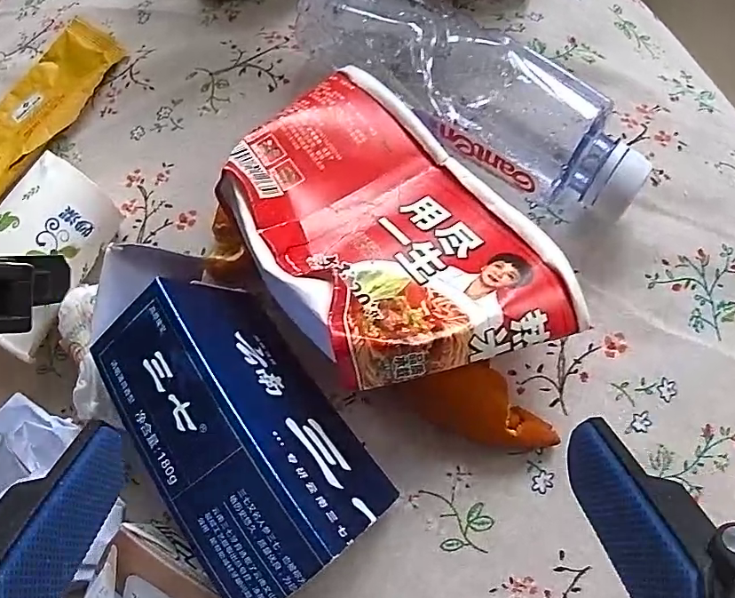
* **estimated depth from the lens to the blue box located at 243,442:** 15 cm
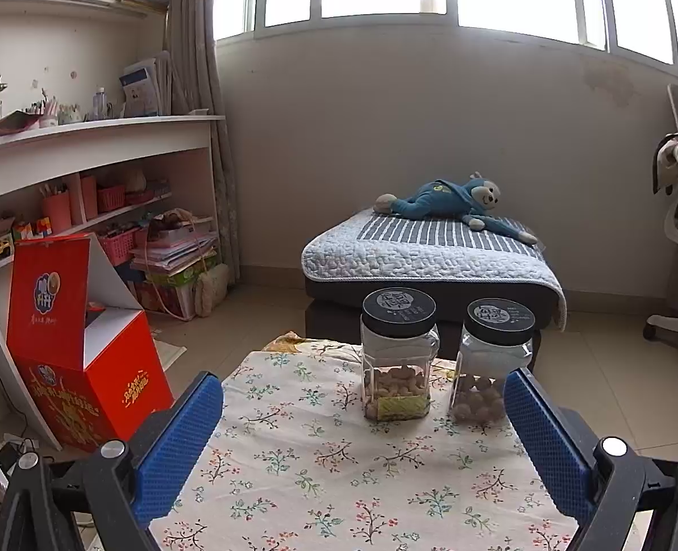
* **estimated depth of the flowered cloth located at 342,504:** 33 cm
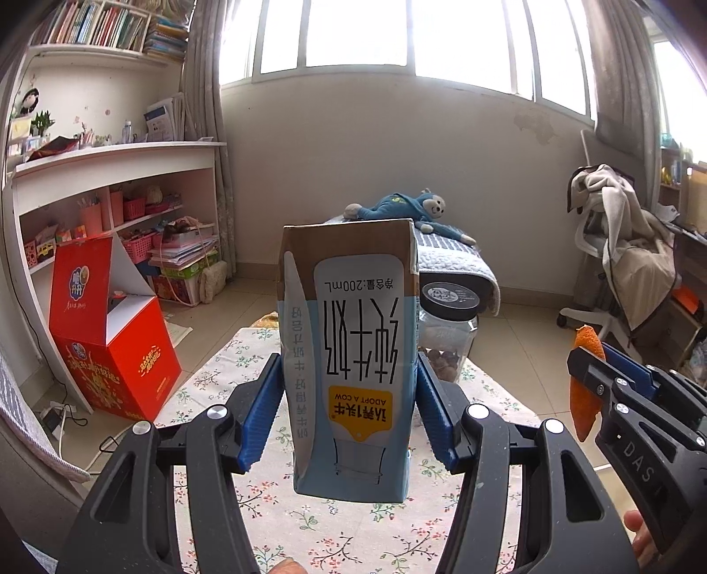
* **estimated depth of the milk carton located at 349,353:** 10 cm
